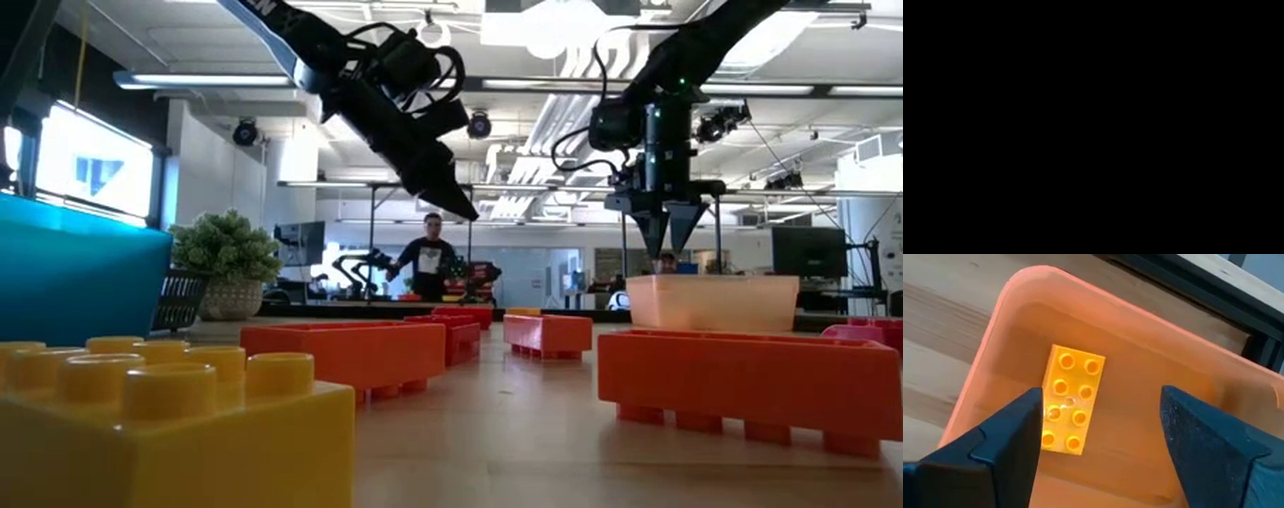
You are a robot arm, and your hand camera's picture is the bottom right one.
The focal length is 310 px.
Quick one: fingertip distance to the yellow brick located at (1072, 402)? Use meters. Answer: ~0.080 metres.
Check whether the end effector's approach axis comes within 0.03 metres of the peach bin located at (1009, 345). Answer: No.
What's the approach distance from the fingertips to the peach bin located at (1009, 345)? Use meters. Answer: ~0.090 metres.
